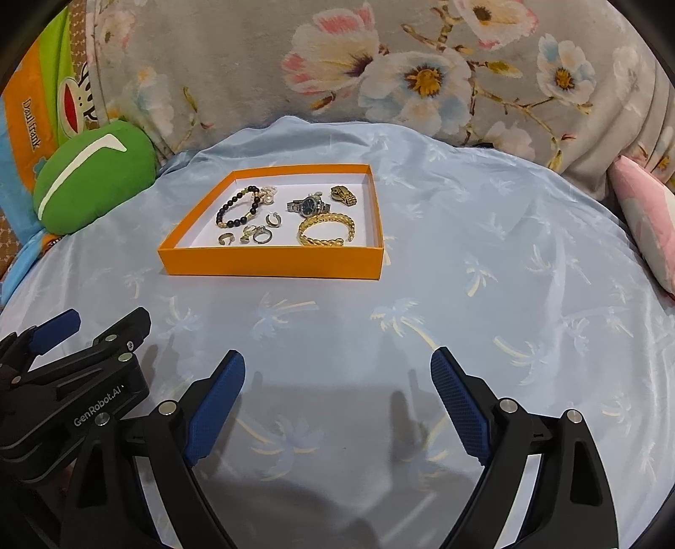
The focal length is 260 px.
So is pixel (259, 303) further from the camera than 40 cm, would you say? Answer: no
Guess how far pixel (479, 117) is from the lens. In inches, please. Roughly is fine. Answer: 15 in
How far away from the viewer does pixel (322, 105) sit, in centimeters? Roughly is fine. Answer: 42 cm
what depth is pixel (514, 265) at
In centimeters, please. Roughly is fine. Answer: 22 cm
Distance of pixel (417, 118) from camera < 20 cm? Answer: no
